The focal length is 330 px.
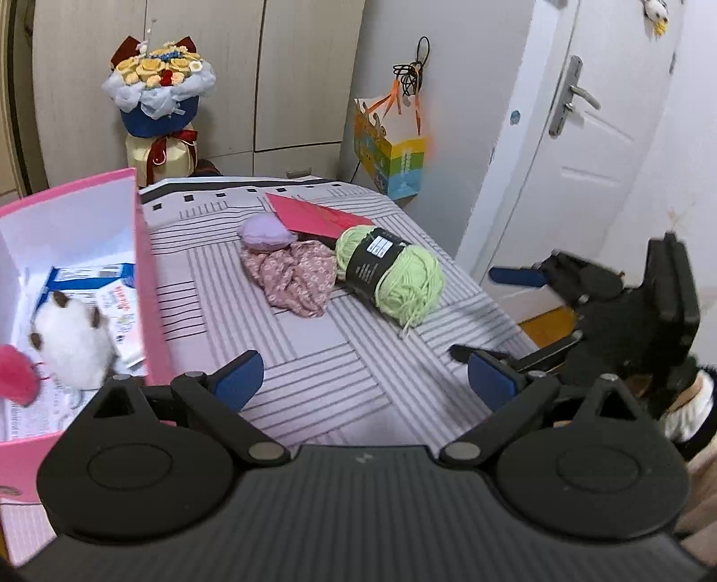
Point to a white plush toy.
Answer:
[72,340]

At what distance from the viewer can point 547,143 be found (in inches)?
27.33

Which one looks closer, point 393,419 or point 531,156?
point 393,419

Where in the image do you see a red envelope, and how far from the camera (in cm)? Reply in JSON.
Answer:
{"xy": [321, 217], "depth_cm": 41.1}

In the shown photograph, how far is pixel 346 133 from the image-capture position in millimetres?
1162

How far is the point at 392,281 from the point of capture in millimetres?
318

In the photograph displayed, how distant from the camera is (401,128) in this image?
0.778 metres

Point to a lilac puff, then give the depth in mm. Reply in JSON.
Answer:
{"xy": [265, 232], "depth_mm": 330}

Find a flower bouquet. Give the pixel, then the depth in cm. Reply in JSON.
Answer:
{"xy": [157, 96], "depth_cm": 51.5}

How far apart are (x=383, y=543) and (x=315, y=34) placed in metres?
1.154

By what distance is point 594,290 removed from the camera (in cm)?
22.7

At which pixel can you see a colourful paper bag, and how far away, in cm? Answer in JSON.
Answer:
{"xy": [392, 157], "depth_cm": 77.7}

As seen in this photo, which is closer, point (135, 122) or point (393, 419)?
point (393, 419)

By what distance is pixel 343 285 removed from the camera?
383 mm

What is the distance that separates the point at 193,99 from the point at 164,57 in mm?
132

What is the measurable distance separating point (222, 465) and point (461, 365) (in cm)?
30.7

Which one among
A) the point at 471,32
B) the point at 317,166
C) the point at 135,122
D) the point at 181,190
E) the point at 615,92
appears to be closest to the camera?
the point at 181,190

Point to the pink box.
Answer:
(150, 287)

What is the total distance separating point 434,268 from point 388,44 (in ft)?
2.976

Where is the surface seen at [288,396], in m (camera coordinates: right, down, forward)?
(-0.062, 0.101, 0.265)

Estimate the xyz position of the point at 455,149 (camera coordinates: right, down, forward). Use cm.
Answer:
(22.5, -30.9, 75.0)

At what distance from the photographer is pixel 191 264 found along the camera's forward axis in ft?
1.173

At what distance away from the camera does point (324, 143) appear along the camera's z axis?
1.154 m
